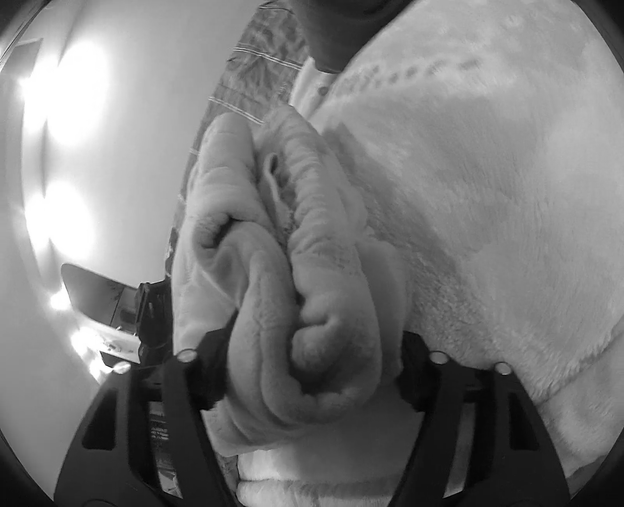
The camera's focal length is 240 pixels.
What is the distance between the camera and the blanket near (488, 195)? About 78 millimetres.
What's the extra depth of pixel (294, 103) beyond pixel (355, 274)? About 519 millimetres.
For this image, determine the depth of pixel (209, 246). About 100 millimetres.
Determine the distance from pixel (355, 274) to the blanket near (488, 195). About 66 millimetres.
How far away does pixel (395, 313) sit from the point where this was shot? About 88 millimetres.
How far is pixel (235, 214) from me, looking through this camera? About 103 millimetres.
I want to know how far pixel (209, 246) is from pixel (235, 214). About 18 millimetres.
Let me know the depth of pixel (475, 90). About 80 millimetres.
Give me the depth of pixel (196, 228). About 99 millimetres.
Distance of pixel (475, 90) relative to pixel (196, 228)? About 153 millimetres.
